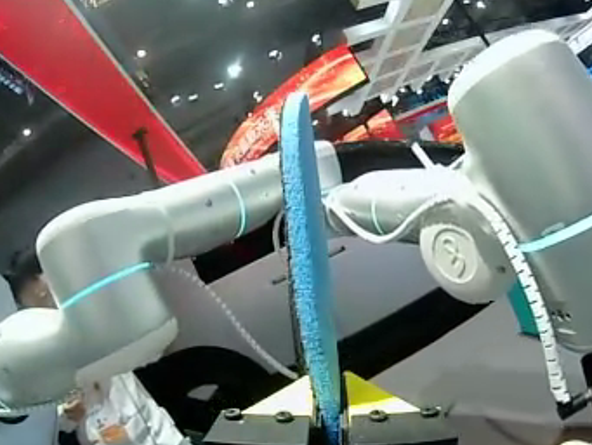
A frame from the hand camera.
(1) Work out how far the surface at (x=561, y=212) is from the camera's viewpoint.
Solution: about 6.0 inches
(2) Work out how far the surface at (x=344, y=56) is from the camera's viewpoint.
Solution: about 267.9 inches
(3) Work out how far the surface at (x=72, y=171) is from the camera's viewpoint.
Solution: about 245.8 inches
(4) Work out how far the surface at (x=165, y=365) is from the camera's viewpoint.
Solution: about 102.8 inches
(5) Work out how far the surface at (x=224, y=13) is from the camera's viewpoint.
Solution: about 214.4 inches
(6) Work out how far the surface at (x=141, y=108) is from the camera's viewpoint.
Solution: about 240.6 inches
